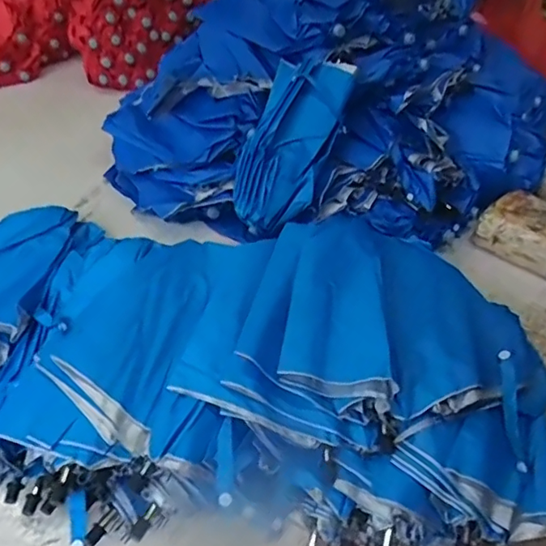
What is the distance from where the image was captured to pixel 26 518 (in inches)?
19.82

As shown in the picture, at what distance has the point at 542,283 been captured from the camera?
756mm

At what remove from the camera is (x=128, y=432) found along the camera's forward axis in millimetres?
494

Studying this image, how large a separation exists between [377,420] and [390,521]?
94 mm

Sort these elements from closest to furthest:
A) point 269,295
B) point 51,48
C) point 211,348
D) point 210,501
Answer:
1. point 210,501
2. point 211,348
3. point 269,295
4. point 51,48

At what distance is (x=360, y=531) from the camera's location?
1.614 ft

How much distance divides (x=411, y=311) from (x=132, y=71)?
3.093 ft

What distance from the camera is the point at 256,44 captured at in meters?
0.902

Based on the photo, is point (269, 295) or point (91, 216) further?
point (91, 216)

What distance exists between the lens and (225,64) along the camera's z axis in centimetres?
87.1

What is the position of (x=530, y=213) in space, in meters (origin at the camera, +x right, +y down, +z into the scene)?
(0.388, -0.090, 0.780)

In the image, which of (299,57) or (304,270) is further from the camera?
(299,57)

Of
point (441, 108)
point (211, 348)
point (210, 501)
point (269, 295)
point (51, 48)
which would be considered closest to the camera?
point (210, 501)

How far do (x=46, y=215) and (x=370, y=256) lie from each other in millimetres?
507

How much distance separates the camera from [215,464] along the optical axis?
502 mm

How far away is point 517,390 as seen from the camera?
568 millimetres

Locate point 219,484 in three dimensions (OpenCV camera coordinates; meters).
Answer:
(-0.052, 0.203, 0.496)

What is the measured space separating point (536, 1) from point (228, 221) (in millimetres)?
892

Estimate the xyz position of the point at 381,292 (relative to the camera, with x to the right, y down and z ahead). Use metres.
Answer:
(0.129, 0.023, 0.611)

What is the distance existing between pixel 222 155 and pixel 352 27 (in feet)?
1.032

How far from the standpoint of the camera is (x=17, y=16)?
127.2cm

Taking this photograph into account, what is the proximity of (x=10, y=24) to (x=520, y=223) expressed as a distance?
1273 millimetres

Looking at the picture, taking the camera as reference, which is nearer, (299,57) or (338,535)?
(338,535)
